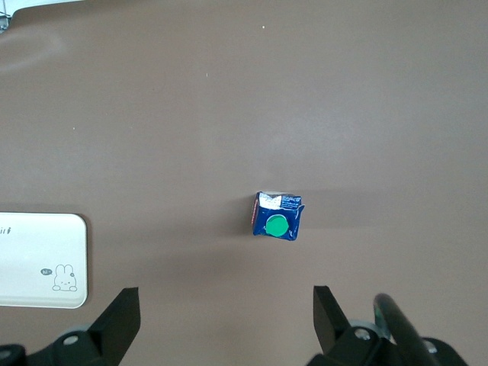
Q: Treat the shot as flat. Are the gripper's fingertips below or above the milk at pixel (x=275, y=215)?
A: Below
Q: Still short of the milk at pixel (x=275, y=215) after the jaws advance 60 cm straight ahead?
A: No
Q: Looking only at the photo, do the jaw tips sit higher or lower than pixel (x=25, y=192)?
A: Lower
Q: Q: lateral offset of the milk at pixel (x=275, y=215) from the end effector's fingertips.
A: 6 cm right
